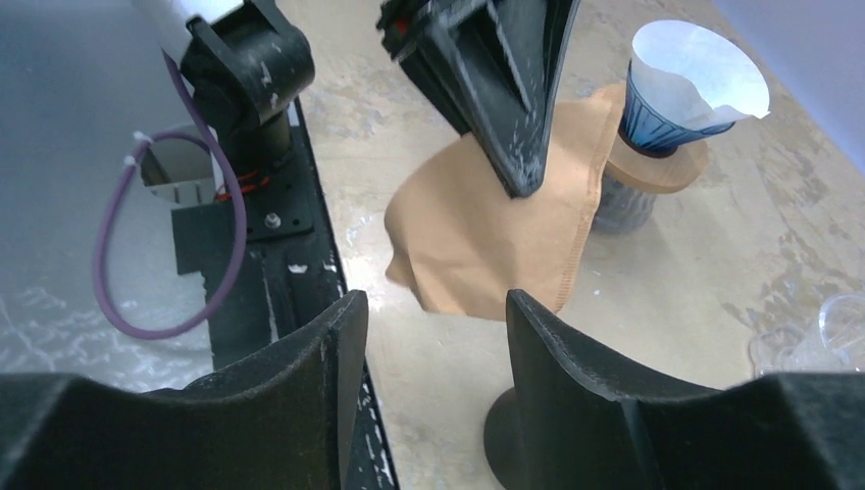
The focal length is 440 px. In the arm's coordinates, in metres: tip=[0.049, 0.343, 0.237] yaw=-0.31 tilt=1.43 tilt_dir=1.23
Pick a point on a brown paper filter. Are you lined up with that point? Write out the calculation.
Brown paper filter: pixel (485, 244)
Going straight down, the gripper lands at: (387, 418)
Offset right in the picture ≈ 0.029 m
Offset up in the picture ≈ 0.046 m
Picture right, in the arm's axes = (cos(yaw), sin(yaw)) = (cos(-0.31), sin(-0.31)) = (0.952, -0.305)
Picture up, in the arm's axes = (-sin(yaw), cos(yaw)) = (0.305, 0.952)
Move = offset right × picture right + offset up × picture up = 0.029 × (0.952, -0.305) + 0.046 × (0.305, 0.952) = (0.042, 0.035) m
New position = tip + move = (0.049, 0.343) + (0.042, 0.035) = (0.091, 0.378) m
Length of the move = √(0.042² + 0.035²) = 0.055 m
Lined up (within 0.02 m)? 0.055 ≥ 0.02, so no
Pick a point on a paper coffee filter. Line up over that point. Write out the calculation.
Paper coffee filter: pixel (698, 79)
Going straight down, the gripper lands at: (387, 418)
Offset right in the picture ≈ 0.201 m
Offset up in the picture ≈ 0.208 m
Picture right, in the arm's axes = (cos(yaw), sin(yaw)) = (cos(-0.31), sin(-0.31)) = (0.952, -0.305)
Picture up, in the arm's axes = (-sin(yaw), cos(yaw)) = (0.305, 0.952)
Move = offset right × picture right + offset up × picture up = 0.201 × (0.952, -0.305) + 0.208 × (0.305, 0.952) = (0.255, 0.137) m
New position = tip + move = (0.049, 0.343) + (0.255, 0.137) = (0.304, 0.480) m
Length of the move = √(0.255² + 0.137²) = 0.289 m
Lined up before the move (within 0.02 m)? 0.289 ≥ 0.02, so no
